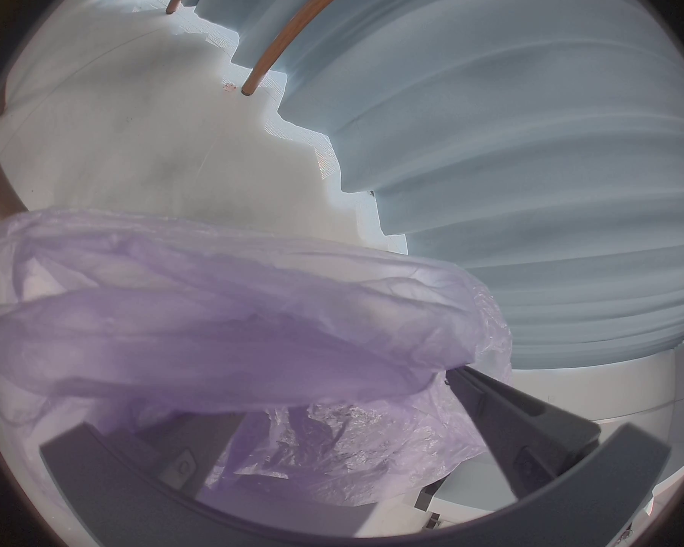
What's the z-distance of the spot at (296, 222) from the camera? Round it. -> 38 cm.
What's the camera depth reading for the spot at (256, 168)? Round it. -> 32 cm.
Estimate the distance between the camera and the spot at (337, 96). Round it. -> 30 cm.
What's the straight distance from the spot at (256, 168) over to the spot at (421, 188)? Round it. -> 36 cm.
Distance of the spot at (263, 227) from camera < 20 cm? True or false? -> False.
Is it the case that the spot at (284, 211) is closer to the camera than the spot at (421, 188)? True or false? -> True.
